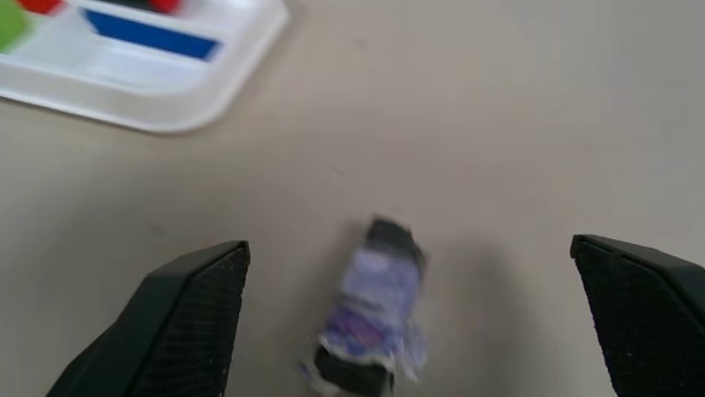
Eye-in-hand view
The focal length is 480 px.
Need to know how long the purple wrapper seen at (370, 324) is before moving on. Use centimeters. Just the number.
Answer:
4.1
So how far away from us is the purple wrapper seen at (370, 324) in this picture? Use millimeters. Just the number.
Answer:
110
